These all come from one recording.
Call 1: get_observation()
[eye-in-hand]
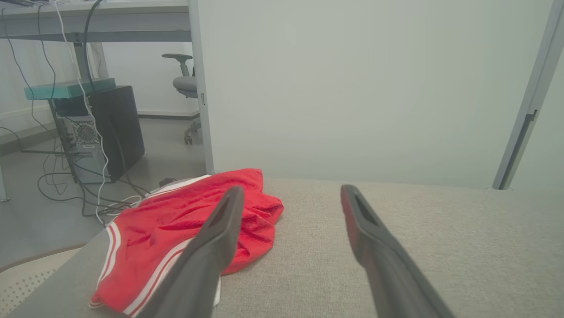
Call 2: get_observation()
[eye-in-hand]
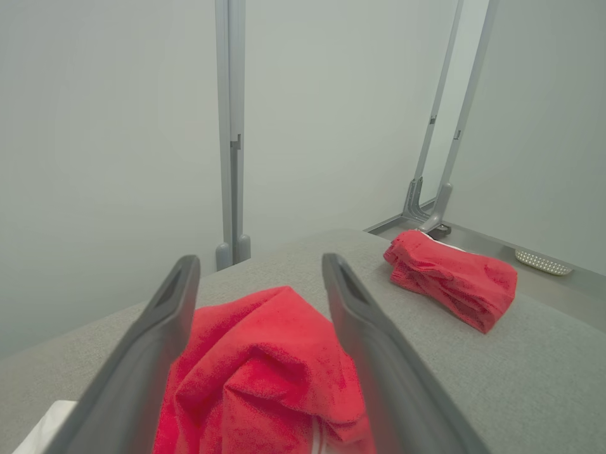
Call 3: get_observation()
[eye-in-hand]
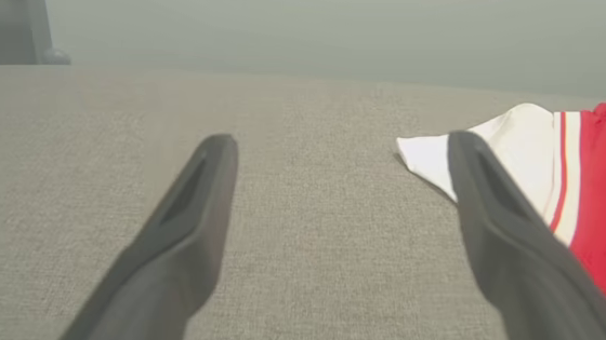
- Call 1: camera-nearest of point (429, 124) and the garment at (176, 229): the garment at (176, 229)
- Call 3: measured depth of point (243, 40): 78.1 cm
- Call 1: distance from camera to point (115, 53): 281.5 cm
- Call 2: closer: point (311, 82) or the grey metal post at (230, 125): the grey metal post at (230, 125)
